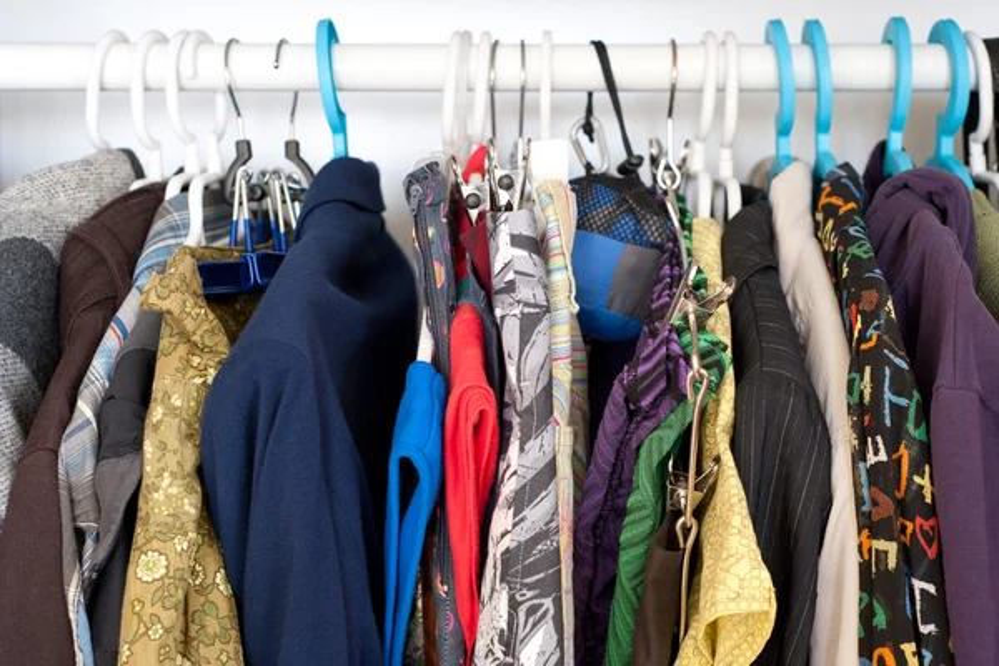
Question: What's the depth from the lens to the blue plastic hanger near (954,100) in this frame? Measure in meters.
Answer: 0.993 m

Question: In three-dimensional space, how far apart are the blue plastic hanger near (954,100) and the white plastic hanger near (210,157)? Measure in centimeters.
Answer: 47.4 cm

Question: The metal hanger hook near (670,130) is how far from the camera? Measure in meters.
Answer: 1.001 m

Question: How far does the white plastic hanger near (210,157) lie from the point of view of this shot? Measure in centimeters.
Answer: 103.9 cm

